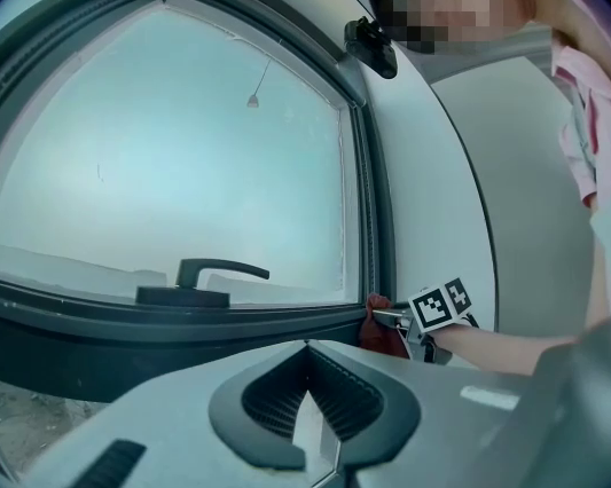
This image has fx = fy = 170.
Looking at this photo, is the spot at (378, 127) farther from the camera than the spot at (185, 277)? yes
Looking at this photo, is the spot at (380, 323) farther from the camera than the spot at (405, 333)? yes
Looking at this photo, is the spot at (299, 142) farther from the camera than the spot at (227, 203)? yes
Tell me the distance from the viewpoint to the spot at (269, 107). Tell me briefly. About 37.6 cm.
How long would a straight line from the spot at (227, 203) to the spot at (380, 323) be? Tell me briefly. 38.6 cm
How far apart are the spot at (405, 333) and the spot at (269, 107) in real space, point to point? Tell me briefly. Approximately 59.9 cm.
